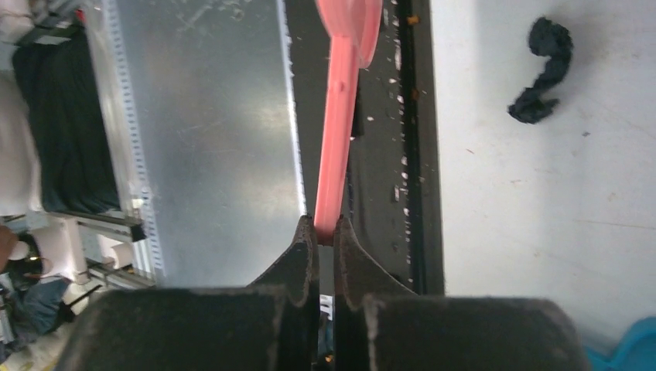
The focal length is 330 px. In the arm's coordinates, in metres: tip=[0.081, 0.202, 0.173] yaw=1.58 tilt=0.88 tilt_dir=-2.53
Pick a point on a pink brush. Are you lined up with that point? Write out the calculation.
Pink brush: at (349, 15)
Spot straight below the gripper: (438, 172)
Offset right in the picture ≈ 0.018 m (measured in the arm's xy plane; from this camera angle, the point appears left of the landing spot)
Offset up in the picture ≈ 0.081 m
Picture right, in the arm's axes = (cos(yaw), sin(yaw)) = (cos(1.58), sin(1.58)) = (-0.009, 1.000)
Picture up, in the arm's axes = (-sin(yaw), cos(yaw)) = (-1.000, -0.009)
Move = offset right × picture right + offset up × picture up = 0.018 × (-0.009, 1.000) + 0.081 × (-1.000, -0.009) = (-0.081, 0.017) m
Goal = tip + move = (0.081, 0.202) + (-0.081, 0.017) = (0.000, 0.219) m
Length of the move = √((-0.081)² + 0.017²) = 0.083 m
Lined up (within 0.02 m)? 0.083 ≥ 0.02, so no
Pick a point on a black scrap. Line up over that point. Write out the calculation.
Black scrap: at (550, 39)
Spot straight below the gripper: (438, 172)
Offset right in the picture ≈ 0.071 m
Offset up in the picture ≈ 0.096 m
Picture right, in the arm's axes = (cos(yaw), sin(yaw)) = (cos(1.58), sin(1.58)) = (-0.009, 1.000)
Picture up, in the arm's axes = (-sin(yaw), cos(yaw)) = (-1.000, -0.009)
Move = offset right × picture right + offset up × picture up = 0.071 × (-0.009, 1.000) + 0.096 × (-1.000, -0.009) = (-0.097, 0.070) m
Goal = tip + move = (0.081, 0.202) + (-0.097, 0.070) = (-0.016, 0.272) m
Length of the move = √((-0.097)² + 0.070²) = 0.120 m
Lined up already (within 0.02 m)? 0.120 ≥ 0.02, so no
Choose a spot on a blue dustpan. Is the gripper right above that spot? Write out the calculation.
Blue dustpan: at (634, 355)
Spot straight below the gripper: (438, 172)
Offset right in the picture ≈ 0.141 m
Offset up in the picture ≈ -0.104 m
Picture right, in the arm's axes = (cos(yaw), sin(yaw)) = (cos(1.58), sin(1.58)) = (-0.009, 1.000)
Picture up, in the arm's axes = (-sin(yaw), cos(yaw)) = (-1.000, -0.009)
Move = offset right × picture right + offset up × picture up = 0.141 × (-0.009, 1.000) + (-0.104) × (-1.000, -0.009) = (0.103, 0.142) m
Goal = tip + move = (0.081, 0.202) + (0.103, 0.142) = (0.184, 0.344) m
Length of the move = √(0.103² + 0.142²) = 0.175 m
Lined up (within 0.02 m)? 0.175 ≥ 0.02, so no
